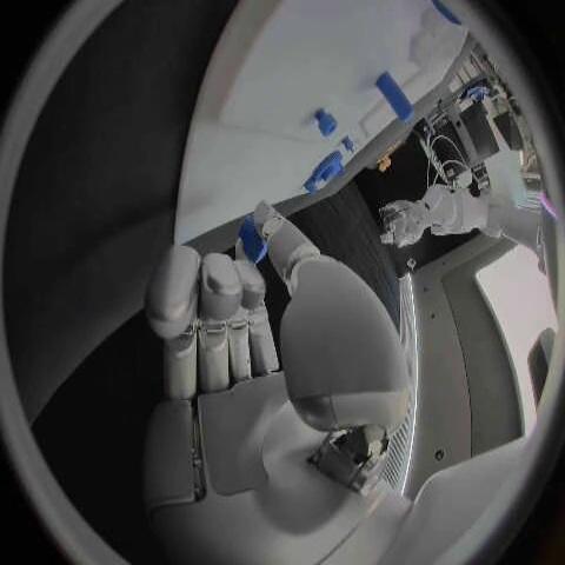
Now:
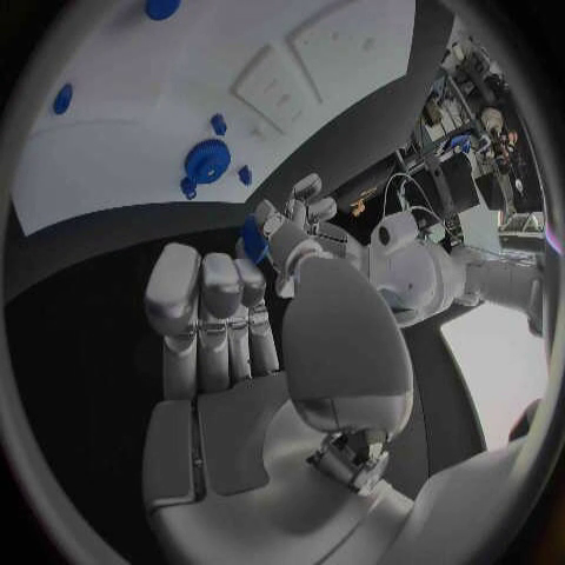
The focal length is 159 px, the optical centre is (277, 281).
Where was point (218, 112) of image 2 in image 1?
[346, 137]
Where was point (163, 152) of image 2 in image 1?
[309, 164]
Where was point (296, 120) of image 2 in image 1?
[375, 130]
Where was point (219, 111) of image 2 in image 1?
[347, 136]
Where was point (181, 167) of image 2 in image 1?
[310, 172]
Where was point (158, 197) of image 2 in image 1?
[286, 195]
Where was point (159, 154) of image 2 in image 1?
[306, 166]
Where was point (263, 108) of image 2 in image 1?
[367, 132]
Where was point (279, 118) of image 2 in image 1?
[370, 133]
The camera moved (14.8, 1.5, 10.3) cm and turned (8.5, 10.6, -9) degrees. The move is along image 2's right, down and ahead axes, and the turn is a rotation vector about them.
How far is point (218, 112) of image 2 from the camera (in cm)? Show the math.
Same point in image 1: (346, 137)
Lens distortion: too large to triangulate
Depth ≈ 12.2 cm
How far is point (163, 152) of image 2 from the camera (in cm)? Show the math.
Same point in image 1: (309, 164)
Lens distortion: too large to triangulate
Depth ≈ 12.2 cm
